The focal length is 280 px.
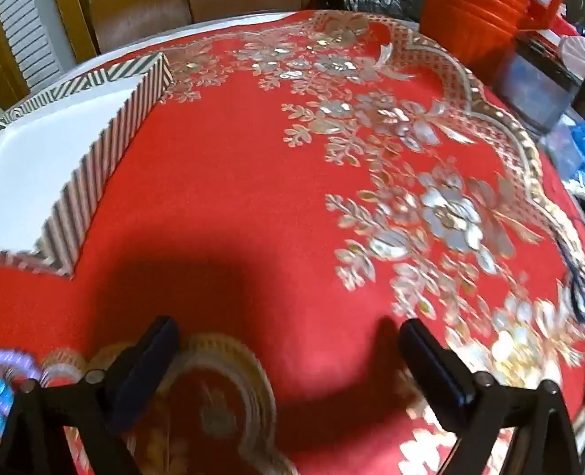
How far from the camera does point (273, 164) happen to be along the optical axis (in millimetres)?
169

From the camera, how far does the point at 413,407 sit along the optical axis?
0.321 ft

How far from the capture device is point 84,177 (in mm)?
128

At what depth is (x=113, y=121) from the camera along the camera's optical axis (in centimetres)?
14.7

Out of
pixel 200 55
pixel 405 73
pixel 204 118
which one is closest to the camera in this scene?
pixel 204 118

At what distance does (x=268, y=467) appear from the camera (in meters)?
0.085

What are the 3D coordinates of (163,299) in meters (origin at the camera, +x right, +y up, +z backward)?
(-0.065, -0.031, -0.124)

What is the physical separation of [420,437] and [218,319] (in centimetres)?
11.2

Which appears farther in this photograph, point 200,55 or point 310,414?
point 200,55

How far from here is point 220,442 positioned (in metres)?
0.090

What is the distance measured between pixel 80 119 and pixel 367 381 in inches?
13.59

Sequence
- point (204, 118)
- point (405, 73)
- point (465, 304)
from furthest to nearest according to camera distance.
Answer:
point (405, 73) > point (204, 118) > point (465, 304)

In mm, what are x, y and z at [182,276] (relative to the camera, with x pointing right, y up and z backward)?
(-56, -20, -130)

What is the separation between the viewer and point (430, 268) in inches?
5.25

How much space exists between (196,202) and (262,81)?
0.493ft

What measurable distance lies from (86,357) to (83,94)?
294 mm

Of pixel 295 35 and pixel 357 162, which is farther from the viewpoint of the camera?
pixel 295 35

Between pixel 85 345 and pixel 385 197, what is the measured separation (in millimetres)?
193

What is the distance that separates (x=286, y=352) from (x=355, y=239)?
67mm

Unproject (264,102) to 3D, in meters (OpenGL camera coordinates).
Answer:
(-0.023, 0.112, -0.208)

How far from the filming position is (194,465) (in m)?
0.083

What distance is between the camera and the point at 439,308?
122 millimetres
